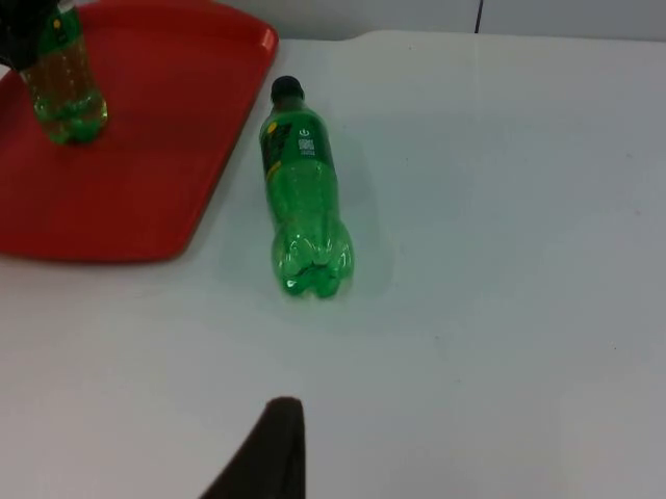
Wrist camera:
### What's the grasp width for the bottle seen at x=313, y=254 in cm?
5.7 centimeters

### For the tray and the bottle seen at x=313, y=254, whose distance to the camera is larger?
the tray

